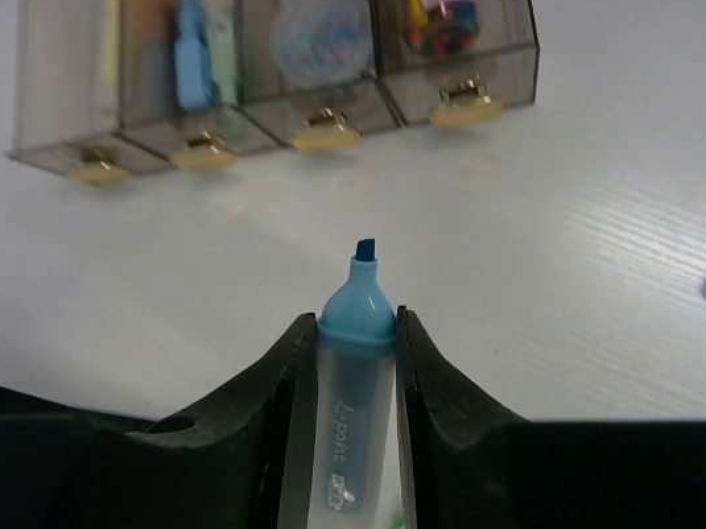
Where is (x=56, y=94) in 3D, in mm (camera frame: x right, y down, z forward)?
(-202, -116, 360)

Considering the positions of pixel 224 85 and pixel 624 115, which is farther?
pixel 224 85

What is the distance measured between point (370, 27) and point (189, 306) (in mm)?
207

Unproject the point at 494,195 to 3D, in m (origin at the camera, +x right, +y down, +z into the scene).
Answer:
(0.082, -0.040, 0.297)

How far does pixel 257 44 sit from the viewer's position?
30.4cm

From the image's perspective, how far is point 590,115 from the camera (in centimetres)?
28.6

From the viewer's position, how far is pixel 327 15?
0.294 m

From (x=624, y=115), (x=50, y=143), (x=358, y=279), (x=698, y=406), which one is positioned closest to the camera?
(x=358, y=279)

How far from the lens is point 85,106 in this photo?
383 mm

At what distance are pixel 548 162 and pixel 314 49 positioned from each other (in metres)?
0.148

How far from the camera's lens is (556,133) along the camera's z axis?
0.954 ft

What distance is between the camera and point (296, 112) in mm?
292

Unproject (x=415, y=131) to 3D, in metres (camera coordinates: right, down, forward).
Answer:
(0.038, -0.082, 0.317)

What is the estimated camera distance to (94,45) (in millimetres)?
395

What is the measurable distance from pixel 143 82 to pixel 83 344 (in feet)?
0.611

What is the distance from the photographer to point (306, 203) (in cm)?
33.2

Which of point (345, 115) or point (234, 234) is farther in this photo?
point (234, 234)

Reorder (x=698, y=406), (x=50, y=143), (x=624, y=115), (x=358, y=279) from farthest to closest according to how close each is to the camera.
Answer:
(x=50, y=143) → (x=624, y=115) → (x=698, y=406) → (x=358, y=279)

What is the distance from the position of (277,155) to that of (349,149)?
49 millimetres

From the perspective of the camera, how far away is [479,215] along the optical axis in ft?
0.978

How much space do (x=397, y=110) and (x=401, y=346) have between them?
0.681 ft

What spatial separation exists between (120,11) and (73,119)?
0.273 ft

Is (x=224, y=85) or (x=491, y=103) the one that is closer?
(x=491, y=103)
